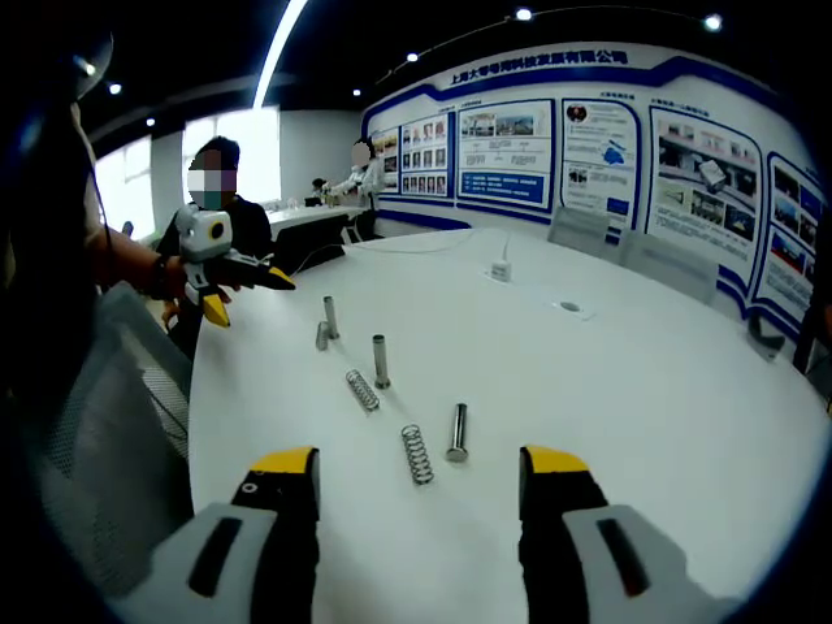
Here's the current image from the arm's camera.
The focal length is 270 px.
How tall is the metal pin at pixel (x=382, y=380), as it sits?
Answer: ~55 mm
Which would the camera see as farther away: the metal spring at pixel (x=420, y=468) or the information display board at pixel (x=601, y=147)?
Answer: the information display board
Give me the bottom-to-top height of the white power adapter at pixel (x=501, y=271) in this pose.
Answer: ~40 mm
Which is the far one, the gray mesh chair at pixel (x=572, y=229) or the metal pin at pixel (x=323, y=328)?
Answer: the gray mesh chair
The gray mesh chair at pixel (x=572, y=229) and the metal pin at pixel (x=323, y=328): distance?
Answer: ~1938 mm
